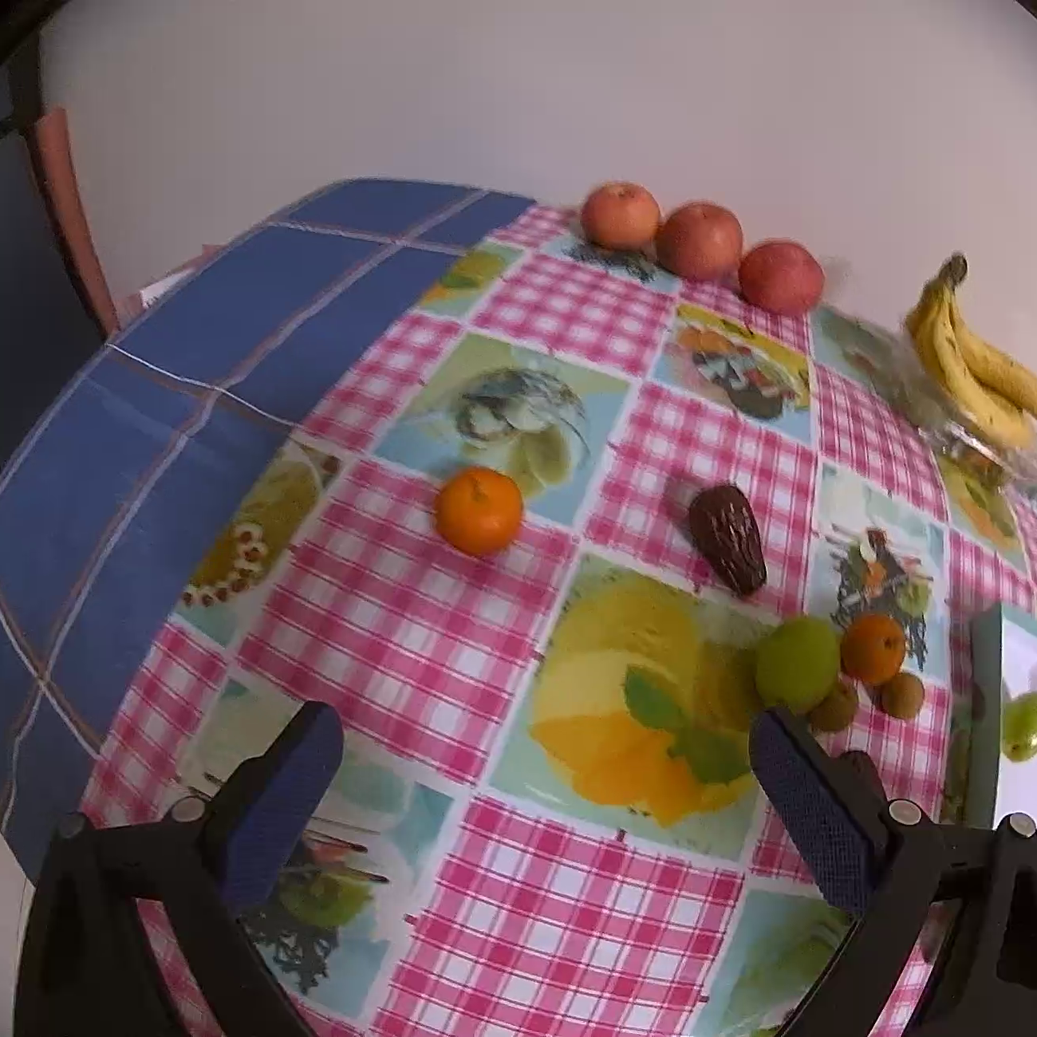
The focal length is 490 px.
Question: how wide is the tangerine at (478, 506), more than 2 centimeters?
Answer: Yes.

Question: Give the 3D distance separating the tangerine at (478, 506) and the green fruit at (797, 660). (Unit: centimetres)
Answer: About 14.8 centimeters.

Question: Distance of the tangerine at (478, 506) from the lens, in centimetres?
Answer: About 20.2 centimeters.

Question: Give me the range from the camera to the green fruit at (797, 660). (Unit: centimetres)
Answer: About 18.1 centimeters.

